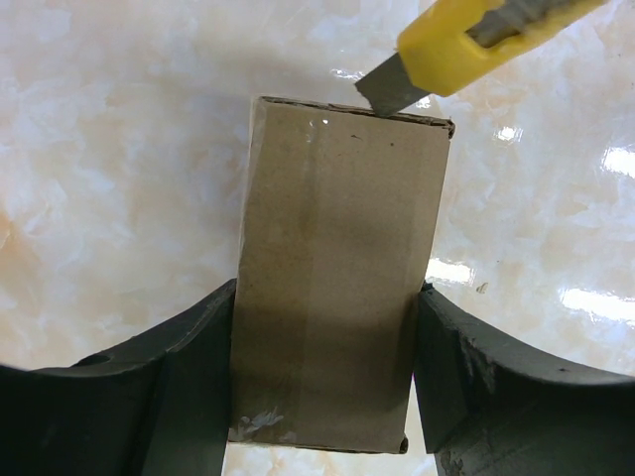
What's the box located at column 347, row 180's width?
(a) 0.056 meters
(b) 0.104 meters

(a)

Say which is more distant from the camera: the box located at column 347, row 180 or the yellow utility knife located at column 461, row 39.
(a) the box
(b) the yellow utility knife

(a)

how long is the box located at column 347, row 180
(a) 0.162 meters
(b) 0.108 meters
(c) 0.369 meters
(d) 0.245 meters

(b)

